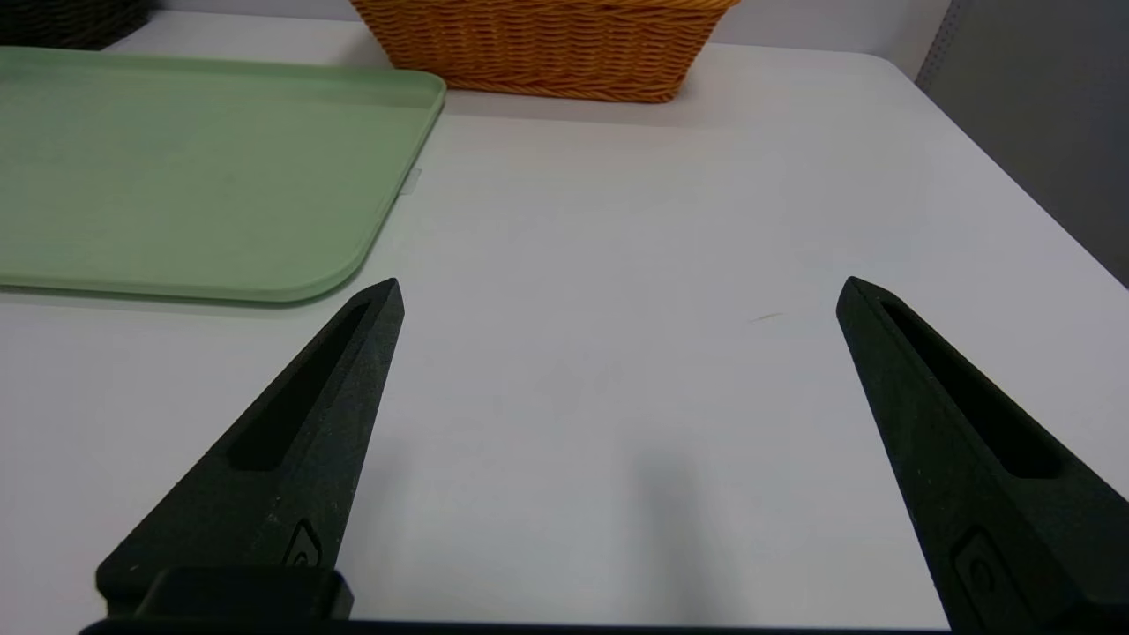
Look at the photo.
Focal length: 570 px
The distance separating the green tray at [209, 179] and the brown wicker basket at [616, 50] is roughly 0.278 m.
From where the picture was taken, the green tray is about 0.330 m away.
